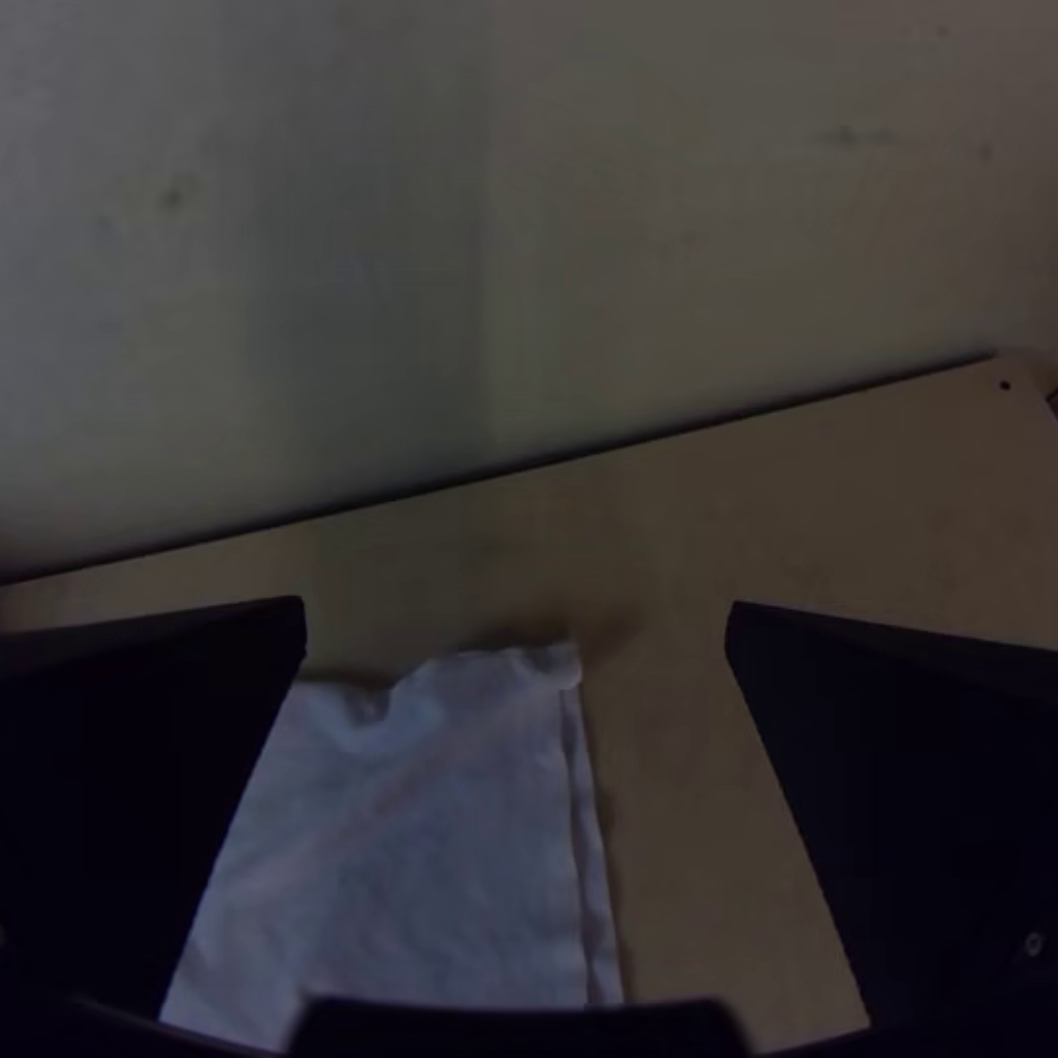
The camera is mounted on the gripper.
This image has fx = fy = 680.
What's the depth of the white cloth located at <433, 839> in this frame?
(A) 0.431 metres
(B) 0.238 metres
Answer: (B) 0.238 metres
